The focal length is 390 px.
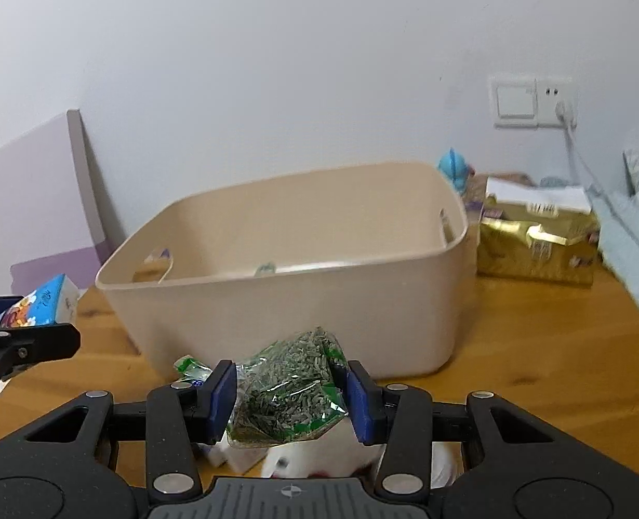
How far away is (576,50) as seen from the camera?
1.672 ft

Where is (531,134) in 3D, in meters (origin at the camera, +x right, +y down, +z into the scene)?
(0.389, -0.231, 0.606)

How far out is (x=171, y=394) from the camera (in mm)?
87

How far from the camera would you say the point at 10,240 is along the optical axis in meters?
0.741

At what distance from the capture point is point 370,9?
540 millimetres

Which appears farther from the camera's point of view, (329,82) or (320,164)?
(320,164)

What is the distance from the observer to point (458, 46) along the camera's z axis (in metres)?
0.553

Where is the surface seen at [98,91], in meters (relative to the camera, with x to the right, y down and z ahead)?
(-0.440, -0.351, 0.642)

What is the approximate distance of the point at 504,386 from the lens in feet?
0.874

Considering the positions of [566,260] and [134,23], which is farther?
[134,23]

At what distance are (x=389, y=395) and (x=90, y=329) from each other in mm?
478

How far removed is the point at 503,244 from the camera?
36.4 cm

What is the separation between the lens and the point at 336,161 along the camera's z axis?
0.684 meters

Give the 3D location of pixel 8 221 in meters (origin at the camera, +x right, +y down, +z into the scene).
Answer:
(-0.757, -0.106, 0.724)

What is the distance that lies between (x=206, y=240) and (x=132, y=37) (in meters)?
0.472

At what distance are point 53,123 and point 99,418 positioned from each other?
2.697 ft

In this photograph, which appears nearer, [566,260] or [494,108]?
[566,260]

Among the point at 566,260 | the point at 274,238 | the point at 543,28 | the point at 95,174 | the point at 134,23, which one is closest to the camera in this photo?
the point at 566,260

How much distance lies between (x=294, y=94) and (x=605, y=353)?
592 mm

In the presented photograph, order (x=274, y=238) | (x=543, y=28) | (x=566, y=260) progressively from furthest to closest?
(x=543, y=28) → (x=274, y=238) → (x=566, y=260)

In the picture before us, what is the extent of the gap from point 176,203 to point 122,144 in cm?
40.1

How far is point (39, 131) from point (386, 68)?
0.716 metres

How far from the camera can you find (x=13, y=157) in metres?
0.670
